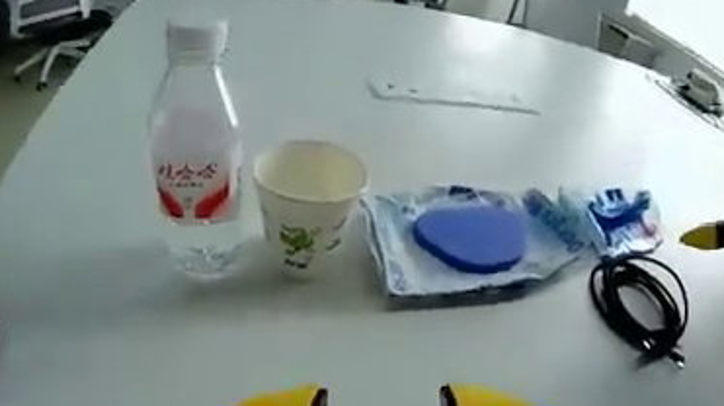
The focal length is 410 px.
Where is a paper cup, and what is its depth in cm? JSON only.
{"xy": [309, 182], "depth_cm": 29.0}
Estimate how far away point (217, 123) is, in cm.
20.0
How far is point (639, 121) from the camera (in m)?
0.797
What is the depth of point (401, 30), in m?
0.831
